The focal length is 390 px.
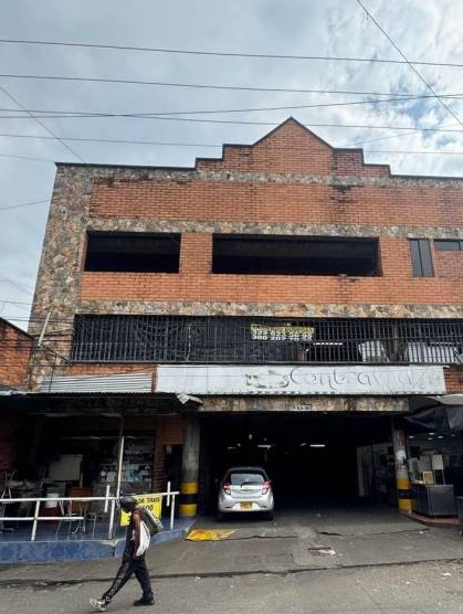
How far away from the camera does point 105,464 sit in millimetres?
13331

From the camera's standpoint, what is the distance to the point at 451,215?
52.3 ft

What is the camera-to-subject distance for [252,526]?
11037 mm

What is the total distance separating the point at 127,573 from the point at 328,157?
16.3m

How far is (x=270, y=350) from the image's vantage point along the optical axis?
14085 mm

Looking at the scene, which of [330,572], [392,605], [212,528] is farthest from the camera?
[212,528]

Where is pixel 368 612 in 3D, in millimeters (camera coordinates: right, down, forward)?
(1860, 4149, 4657)

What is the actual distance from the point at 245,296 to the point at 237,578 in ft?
31.7

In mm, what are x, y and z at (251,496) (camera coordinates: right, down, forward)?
(624, 5772, 11261)

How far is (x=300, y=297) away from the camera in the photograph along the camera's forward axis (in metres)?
14.6

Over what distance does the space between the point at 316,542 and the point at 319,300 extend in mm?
8436

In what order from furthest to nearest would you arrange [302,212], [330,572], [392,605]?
[302,212] > [330,572] > [392,605]

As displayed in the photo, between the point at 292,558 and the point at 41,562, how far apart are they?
5.49 m

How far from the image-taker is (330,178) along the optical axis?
54.5 ft

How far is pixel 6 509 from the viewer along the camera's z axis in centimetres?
1126

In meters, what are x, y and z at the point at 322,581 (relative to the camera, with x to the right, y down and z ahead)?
(1.58, 4.78, 6.13)

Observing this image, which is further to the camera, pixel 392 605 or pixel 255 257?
pixel 255 257

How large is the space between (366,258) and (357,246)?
3.34 ft

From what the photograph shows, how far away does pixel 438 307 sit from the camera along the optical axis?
14277 millimetres

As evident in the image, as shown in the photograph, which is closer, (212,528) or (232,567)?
(232,567)

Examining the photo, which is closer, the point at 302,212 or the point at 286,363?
the point at 286,363

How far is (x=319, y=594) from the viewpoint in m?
5.48

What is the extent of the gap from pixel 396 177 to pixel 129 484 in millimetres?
15818
